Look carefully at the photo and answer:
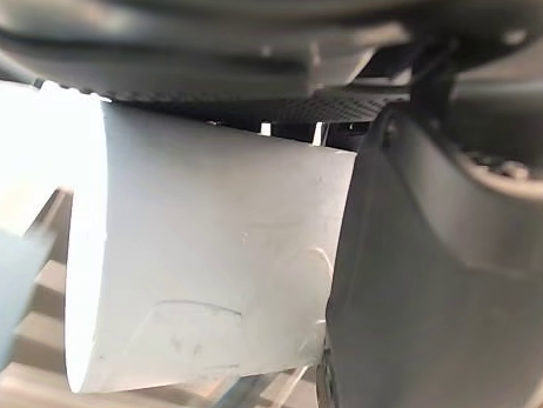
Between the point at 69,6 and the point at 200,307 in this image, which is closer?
the point at 69,6

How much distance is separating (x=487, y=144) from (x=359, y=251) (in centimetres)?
2.5

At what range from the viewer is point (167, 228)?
71 millimetres

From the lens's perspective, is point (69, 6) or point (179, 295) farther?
point (179, 295)

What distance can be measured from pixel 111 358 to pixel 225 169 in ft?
0.14

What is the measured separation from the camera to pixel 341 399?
68mm

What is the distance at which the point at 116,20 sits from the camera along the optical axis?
0.05 m

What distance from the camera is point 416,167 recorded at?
50 millimetres

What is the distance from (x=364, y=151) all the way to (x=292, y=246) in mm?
29

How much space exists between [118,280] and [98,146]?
0.03m

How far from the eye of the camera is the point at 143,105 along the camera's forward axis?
7.4 centimetres

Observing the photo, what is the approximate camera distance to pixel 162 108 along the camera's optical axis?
2.93 inches

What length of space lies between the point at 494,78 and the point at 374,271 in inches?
1.29

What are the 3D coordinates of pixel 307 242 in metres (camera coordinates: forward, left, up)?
(0.082, -0.008, -0.009)

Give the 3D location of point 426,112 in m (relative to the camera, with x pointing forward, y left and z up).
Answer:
(0.053, -0.022, 0.013)

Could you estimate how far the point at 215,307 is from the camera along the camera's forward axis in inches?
2.85

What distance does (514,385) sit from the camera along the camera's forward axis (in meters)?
0.05

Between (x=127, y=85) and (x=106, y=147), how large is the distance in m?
0.01

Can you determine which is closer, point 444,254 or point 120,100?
point 444,254

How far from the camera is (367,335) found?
0.06 metres

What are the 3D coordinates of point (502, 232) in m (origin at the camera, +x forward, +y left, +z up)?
(0.046, -0.029, -0.004)
